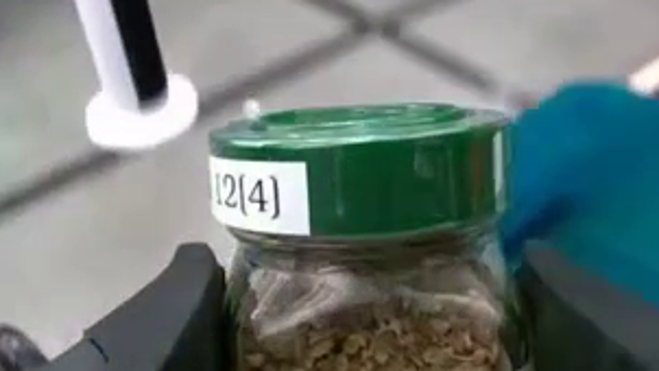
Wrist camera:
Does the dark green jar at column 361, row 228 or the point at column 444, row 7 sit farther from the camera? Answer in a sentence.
Of the dark green jar at column 361, row 228 and the point at column 444, row 7, the more remote from the camera is the point at column 444, row 7.
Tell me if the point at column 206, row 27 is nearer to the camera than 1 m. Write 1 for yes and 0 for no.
0
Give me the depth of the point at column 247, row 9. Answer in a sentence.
From where the picture was taken, the point at column 247, row 9 is about 2.25 m away.
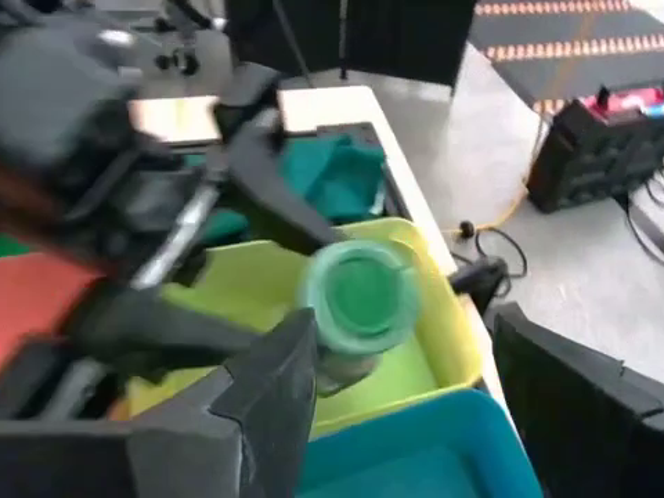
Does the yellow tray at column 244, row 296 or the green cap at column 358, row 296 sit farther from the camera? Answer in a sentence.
Of the yellow tray at column 244, row 296 and the green cap at column 358, row 296, the more remote from the camera is the yellow tray.
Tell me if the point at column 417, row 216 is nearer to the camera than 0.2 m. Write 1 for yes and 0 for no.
0
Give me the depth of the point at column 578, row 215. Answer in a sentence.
From where the picture was taken, the point at column 578, row 215 is about 1.68 m away.
